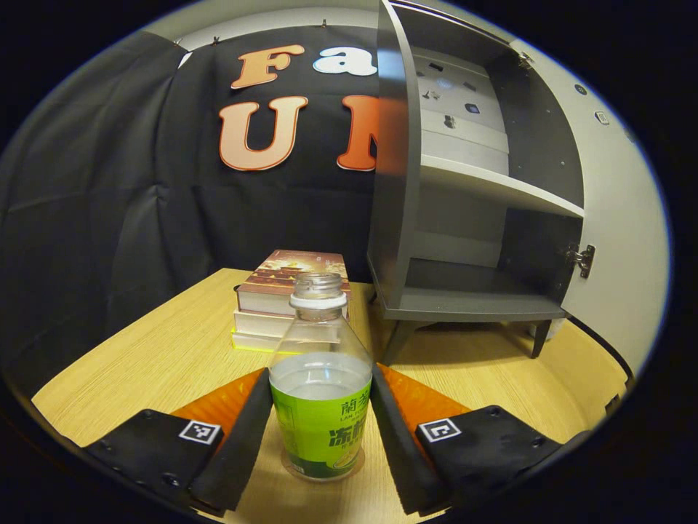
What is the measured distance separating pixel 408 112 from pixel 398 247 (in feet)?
0.604

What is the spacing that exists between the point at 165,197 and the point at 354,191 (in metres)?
0.718

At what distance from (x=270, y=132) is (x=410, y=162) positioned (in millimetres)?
622

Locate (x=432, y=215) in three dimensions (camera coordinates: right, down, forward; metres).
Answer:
(0.201, -0.123, 0.517)

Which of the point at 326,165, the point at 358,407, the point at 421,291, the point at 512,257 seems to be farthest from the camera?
the point at 326,165

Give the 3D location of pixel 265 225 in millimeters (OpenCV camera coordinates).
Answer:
(-279, -142, 733)

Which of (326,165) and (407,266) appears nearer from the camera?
(407,266)

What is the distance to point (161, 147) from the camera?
58.1cm

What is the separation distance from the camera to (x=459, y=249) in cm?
53.9

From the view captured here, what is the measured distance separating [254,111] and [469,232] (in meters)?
0.795

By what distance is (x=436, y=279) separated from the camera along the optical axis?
0.407m

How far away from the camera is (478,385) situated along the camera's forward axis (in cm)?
29.6

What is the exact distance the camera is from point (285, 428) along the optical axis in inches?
4.30

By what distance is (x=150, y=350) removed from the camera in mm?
270

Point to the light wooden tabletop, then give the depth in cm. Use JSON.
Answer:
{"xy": [174, 356], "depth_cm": 28.0}

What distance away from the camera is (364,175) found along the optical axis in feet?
2.112

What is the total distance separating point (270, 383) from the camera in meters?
0.116

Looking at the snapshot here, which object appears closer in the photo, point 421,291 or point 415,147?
point 415,147
